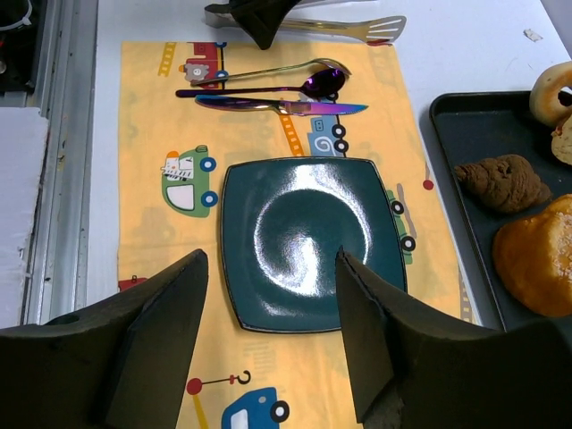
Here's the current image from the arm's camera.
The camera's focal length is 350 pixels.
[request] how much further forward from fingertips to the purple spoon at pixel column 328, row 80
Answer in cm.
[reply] Looks like 33.3 cm.
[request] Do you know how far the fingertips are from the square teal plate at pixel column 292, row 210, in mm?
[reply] 219 mm in a straight line.
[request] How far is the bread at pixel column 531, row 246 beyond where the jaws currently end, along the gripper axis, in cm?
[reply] Looks like 12.3 cm.
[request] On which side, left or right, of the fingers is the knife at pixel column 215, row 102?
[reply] Left for the knife at pixel column 215, row 102.
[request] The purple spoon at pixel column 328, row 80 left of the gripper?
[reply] no
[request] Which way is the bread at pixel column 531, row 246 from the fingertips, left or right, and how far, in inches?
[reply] Looks like 10.1 in to the right.
